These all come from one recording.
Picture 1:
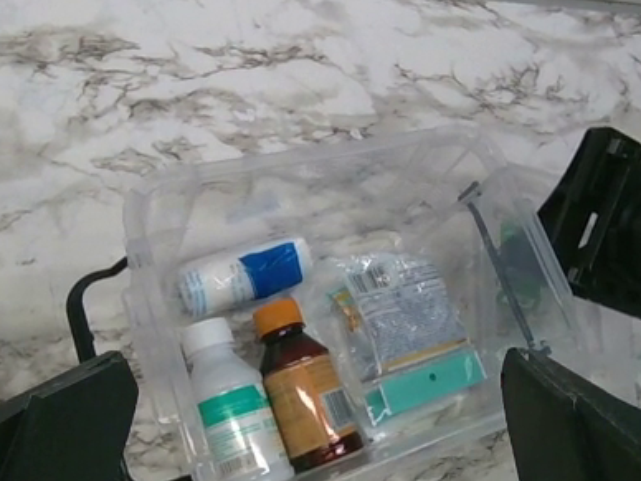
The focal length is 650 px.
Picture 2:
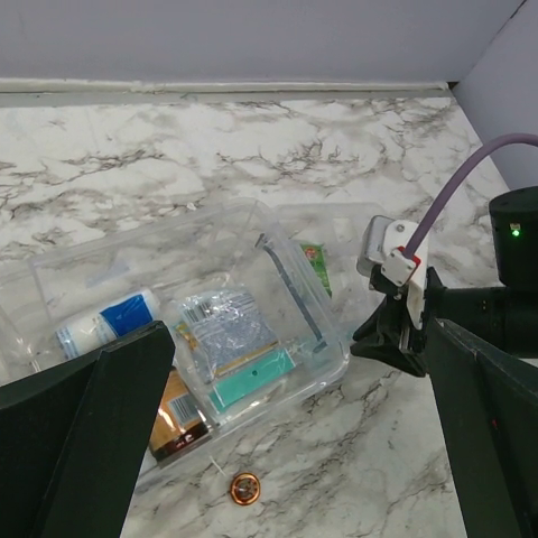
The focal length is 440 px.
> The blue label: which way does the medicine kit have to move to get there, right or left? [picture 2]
Left
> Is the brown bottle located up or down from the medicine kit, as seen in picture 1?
Down
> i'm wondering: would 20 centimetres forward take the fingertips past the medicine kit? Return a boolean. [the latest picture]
True
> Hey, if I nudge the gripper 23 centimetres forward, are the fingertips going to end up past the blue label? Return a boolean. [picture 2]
True
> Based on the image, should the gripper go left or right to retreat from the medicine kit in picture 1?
Left
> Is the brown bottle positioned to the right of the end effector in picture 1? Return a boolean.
False
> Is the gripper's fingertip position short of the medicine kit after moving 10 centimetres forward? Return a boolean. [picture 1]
True
